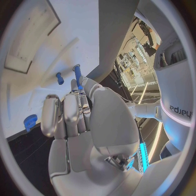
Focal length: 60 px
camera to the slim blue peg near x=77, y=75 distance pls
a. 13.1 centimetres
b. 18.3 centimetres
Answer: a.
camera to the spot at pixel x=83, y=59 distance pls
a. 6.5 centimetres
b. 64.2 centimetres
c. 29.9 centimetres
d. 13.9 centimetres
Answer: d.
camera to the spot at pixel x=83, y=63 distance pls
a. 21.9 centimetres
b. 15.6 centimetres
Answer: b.
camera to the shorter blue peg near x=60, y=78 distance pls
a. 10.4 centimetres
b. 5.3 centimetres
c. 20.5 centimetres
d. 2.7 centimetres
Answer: a.
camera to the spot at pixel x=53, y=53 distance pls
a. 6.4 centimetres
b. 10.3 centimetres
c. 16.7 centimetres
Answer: a.
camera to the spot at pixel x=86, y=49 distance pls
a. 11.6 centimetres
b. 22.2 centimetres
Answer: a.
